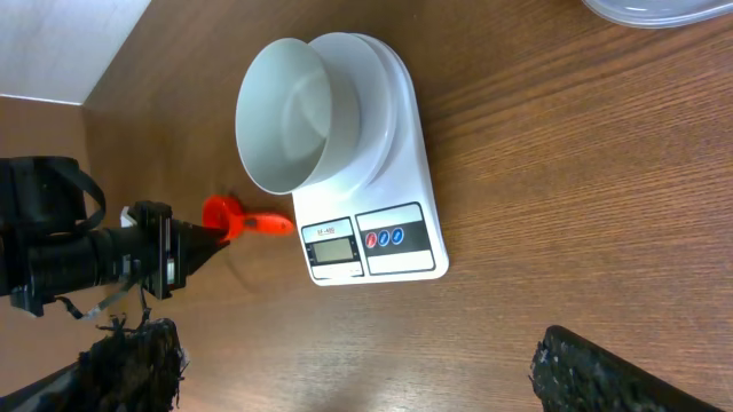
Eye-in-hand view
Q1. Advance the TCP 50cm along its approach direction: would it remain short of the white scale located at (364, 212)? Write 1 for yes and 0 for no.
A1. 0

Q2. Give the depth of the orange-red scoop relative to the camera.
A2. 46.5cm

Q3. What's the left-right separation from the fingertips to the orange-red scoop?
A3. left: 17.6cm

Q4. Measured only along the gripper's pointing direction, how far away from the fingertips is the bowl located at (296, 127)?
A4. 27.1cm

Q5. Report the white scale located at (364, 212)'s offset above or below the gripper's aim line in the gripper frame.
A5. down: 6.8cm

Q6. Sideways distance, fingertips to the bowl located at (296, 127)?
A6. left: 6.4cm

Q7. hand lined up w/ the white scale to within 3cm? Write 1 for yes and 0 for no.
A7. 0

